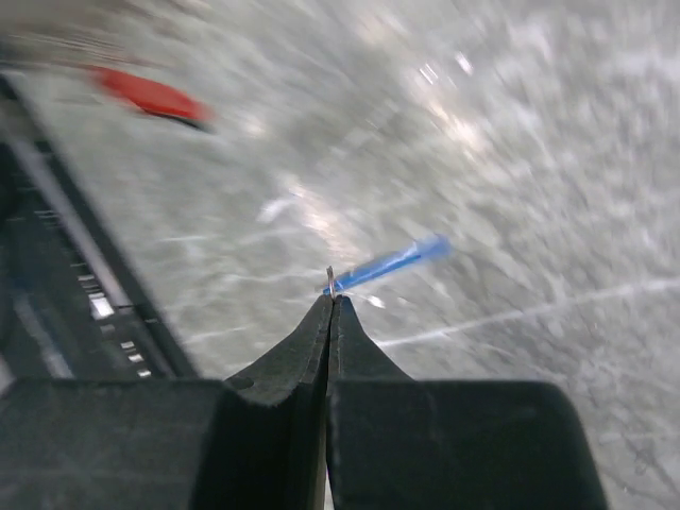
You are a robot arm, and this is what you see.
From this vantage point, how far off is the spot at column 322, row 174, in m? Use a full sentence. In camera coordinates, the spot at column 322, row 174 has a depth of 0.256 meters.
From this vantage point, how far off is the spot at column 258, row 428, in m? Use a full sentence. In camera coordinates, the spot at column 258, row 428 has a depth of 0.046 meters.
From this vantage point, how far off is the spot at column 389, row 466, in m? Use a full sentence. In camera coordinates, the spot at column 389, row 466 has a depth of 0.030 meters.
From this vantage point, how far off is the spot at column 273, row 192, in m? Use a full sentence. In camera coordinates, the spot at column 273, row 192 has a depth of 0.266 meters.
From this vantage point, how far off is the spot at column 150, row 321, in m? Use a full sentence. In camera coordinates, the spot at column 150, row 321 has a depth of 0.302 meters.
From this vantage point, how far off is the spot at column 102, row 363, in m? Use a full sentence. In camera coordinates, the spot at column 102, row 363 has a depth of 0.312 meters.
